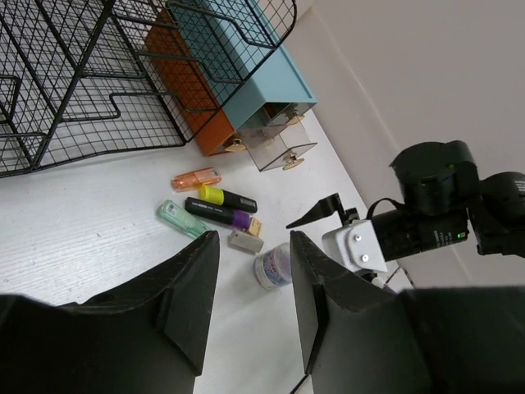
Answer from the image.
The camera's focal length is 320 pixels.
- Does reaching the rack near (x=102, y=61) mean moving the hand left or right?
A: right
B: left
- B
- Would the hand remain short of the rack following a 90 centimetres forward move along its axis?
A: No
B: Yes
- A
